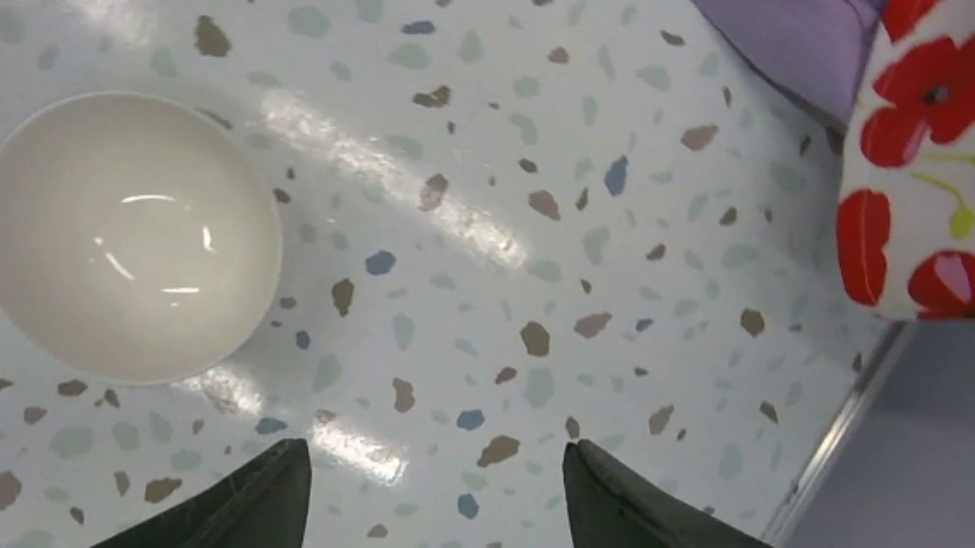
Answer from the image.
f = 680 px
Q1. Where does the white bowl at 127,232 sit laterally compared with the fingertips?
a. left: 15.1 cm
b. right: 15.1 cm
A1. a.

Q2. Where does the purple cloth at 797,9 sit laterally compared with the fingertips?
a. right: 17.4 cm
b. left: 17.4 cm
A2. a.

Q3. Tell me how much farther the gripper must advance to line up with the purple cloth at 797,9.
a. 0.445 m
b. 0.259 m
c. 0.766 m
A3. b.

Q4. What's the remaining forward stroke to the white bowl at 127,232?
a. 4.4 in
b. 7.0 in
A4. b.

